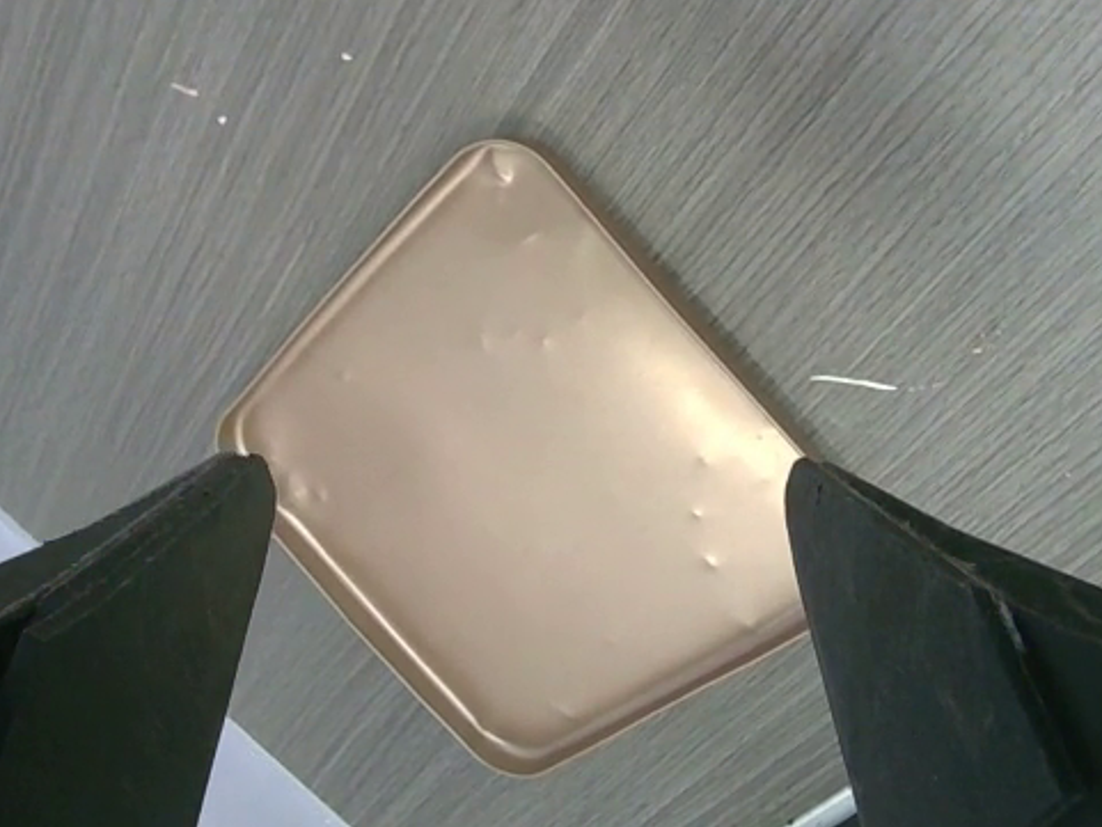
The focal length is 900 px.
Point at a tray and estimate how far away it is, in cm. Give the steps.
Location: (532, 482)
Edges: (349, 277), (702, 683)
Size in the image = sqrt((702 - 349)^2 + (683 - 277)^2) = 538 px
Real size: about 18.9 cm
Depth = focal length * real size / size in the image = 900 * 18.9 / 538 = 31.6 cm
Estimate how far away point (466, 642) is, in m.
0.35
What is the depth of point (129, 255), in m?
0.35
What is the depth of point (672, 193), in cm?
26.5
